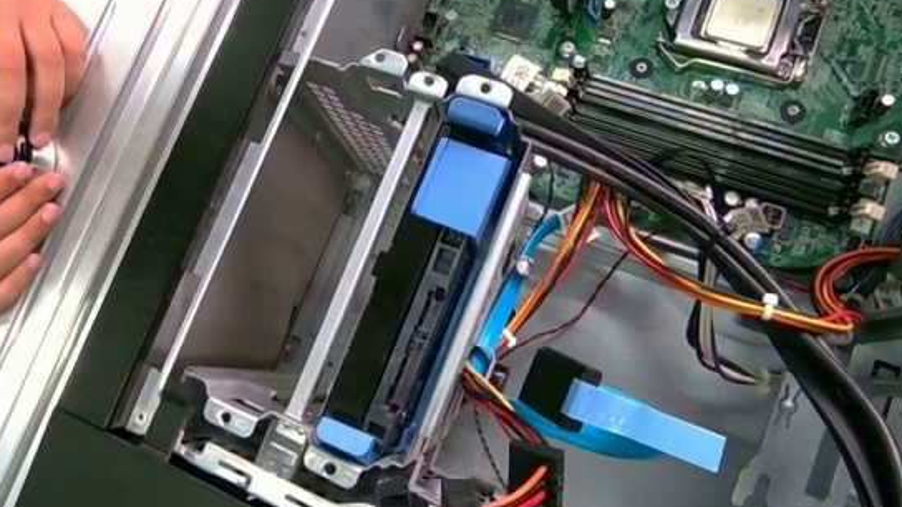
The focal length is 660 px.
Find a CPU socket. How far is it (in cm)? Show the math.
Location: (732, 24)
Edges: (667, 14), (817, 44)
Apparent size = sqrt((817 - 667)^2 + (44 - 14)^2) = 153 px
Physical size ≈ 7.4 cm
Depth = focal length * physical size / apparent size = 660 * 7.4 / 153 = 31.9 cm
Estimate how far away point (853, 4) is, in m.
0.327
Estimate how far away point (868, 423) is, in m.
0.201
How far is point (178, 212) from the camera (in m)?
0.200
